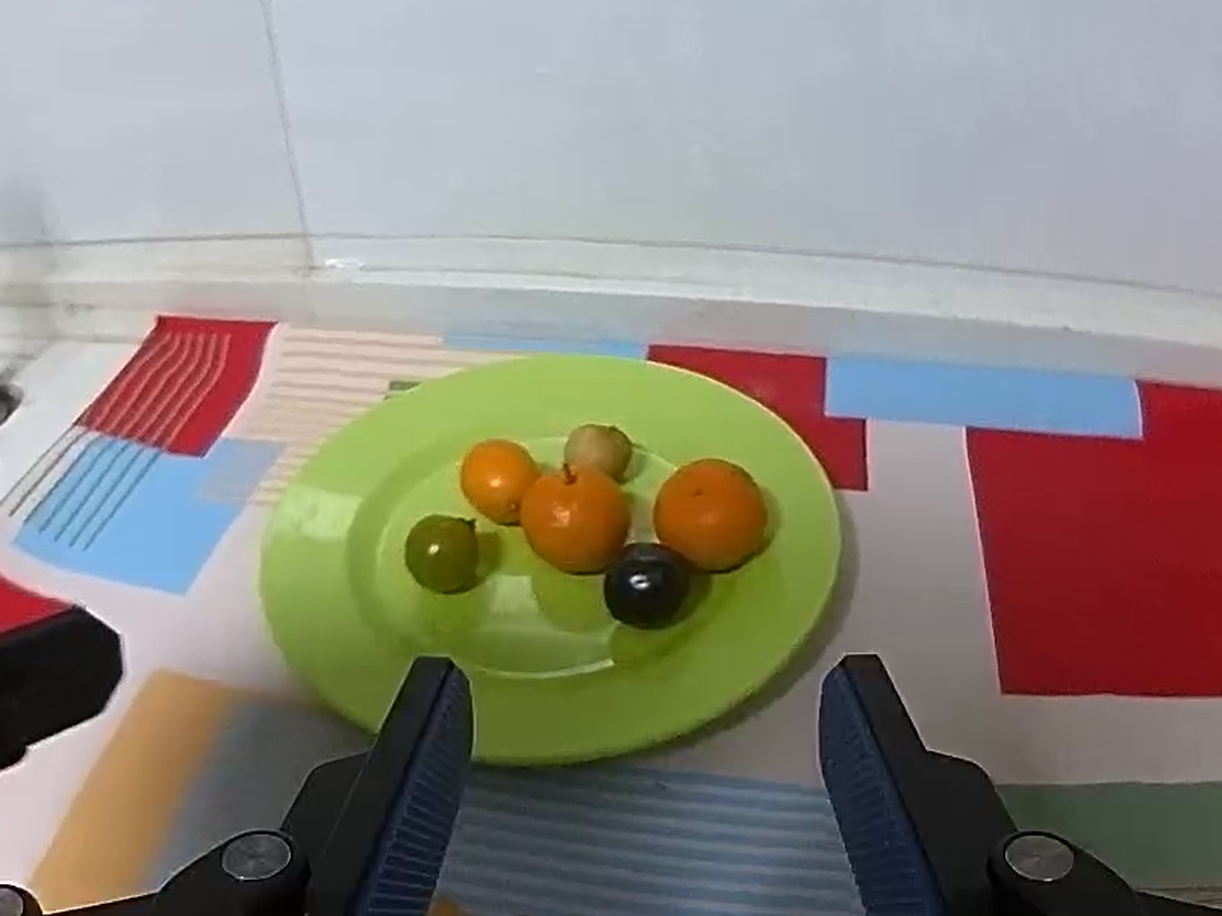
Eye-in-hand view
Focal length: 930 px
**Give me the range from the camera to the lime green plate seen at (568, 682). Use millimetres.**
302 mm

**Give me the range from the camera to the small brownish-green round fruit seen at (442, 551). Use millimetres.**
330 mm

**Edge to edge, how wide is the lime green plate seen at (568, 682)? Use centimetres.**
21.5 cm

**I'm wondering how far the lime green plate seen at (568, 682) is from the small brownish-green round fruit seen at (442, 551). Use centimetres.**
6.8 cm

